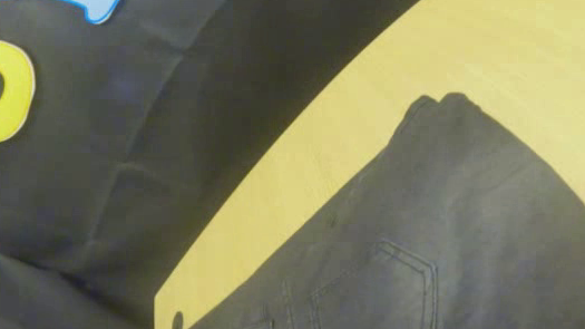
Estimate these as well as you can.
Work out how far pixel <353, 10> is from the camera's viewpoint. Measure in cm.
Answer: 63.6 cm
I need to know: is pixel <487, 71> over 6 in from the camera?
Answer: yes
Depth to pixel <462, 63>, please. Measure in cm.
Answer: 32.1 cm
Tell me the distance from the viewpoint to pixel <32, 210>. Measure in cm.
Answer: 77.5 cm
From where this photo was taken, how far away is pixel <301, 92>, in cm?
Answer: 72.9 cm
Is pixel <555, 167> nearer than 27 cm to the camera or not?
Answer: yes
